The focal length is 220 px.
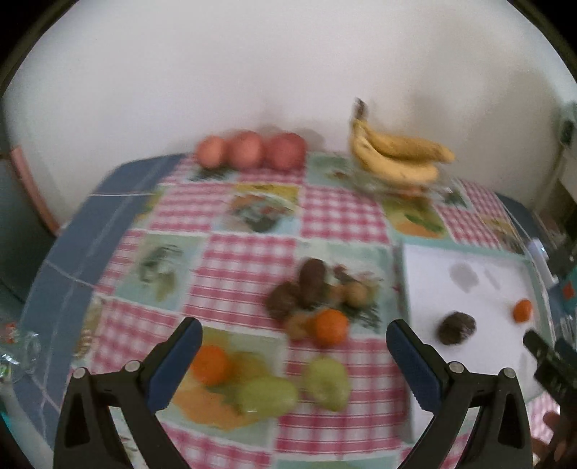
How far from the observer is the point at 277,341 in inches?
8.14

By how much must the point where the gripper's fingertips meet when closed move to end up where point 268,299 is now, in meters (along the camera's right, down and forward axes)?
(-0.023, 0.009, 0.077)

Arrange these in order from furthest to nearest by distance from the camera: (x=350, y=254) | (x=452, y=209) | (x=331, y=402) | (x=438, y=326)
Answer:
(x=452, y=209) → (x=350, y=254) → (x=438, y=326) → (x=331, y=402)

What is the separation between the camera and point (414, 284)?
0.234 meters

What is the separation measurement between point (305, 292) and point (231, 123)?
0.401 meters

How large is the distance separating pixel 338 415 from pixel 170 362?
16.5cm

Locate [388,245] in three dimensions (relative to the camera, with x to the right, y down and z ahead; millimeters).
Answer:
(127, -11, 272)

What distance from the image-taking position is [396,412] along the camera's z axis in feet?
0.510

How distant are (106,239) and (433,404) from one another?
0.459 metres

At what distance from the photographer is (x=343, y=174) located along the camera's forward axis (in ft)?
1.261

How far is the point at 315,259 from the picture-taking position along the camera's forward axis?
232 millimetres

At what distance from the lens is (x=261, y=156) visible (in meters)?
0.377

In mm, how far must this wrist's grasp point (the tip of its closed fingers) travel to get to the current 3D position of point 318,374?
71

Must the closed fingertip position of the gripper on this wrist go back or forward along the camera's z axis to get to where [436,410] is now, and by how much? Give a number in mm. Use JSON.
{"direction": "back", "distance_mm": 79}

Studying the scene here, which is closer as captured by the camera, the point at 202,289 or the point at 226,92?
the point at 202,289

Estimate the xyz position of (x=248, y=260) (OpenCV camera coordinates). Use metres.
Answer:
(-0.053, 0.008, 0.265)

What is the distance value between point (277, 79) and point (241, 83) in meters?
0.073

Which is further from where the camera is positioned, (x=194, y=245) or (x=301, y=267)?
(x=194, y=245)

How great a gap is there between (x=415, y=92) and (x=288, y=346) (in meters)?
0.483

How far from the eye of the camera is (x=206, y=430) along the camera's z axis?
14.6cm

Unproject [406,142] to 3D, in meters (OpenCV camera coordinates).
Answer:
(0.186, -0.180, 0.293)

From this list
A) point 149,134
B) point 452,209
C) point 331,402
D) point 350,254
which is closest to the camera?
point 331,402

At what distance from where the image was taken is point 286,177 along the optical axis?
37.5cm

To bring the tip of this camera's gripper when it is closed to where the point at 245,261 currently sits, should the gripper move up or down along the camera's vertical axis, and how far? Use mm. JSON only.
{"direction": "up", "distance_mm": 25}

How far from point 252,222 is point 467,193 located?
460 mm

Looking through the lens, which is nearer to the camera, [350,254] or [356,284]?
[356,284]

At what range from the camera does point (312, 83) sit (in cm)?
32.9
